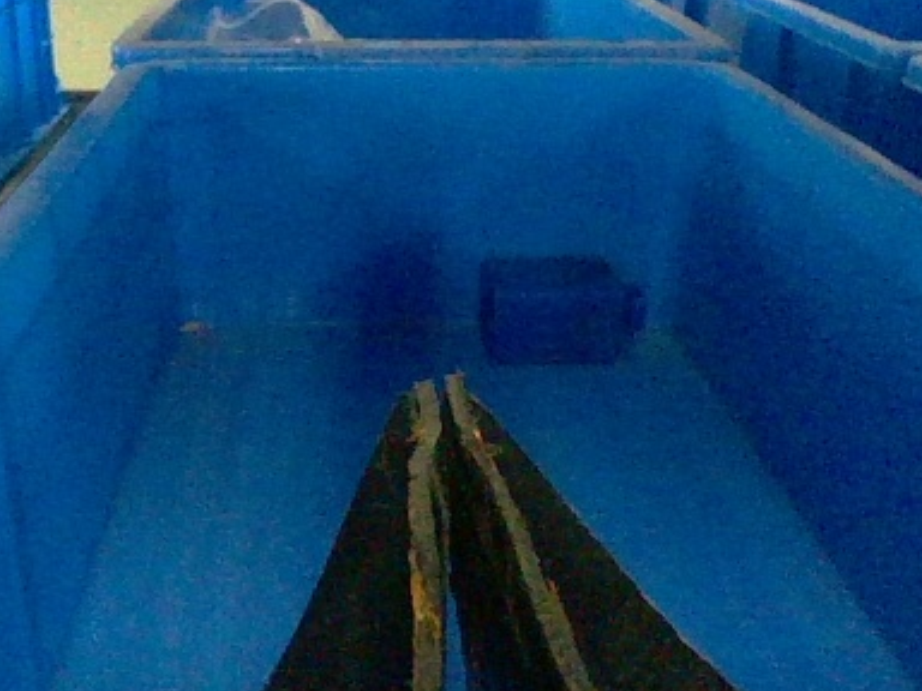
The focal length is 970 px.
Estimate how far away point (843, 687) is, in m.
0.343
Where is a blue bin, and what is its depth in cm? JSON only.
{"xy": [500, 10], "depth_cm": 97.8}
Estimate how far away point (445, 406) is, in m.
0.098
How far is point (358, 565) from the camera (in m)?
0.072
